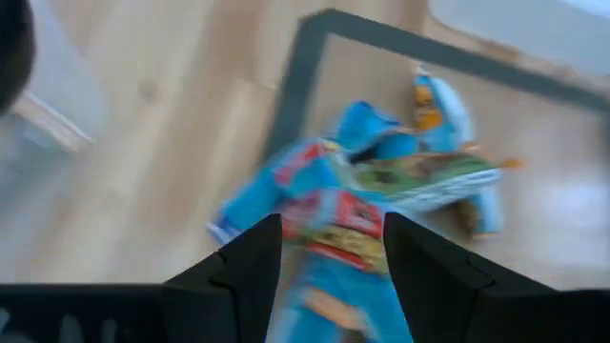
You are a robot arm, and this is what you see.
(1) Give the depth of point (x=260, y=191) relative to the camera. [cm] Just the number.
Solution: 17.1
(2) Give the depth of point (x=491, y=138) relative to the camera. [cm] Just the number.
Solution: 23.8
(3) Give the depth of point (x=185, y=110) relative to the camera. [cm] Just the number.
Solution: 20.8
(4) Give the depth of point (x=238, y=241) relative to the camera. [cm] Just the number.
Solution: 8.1
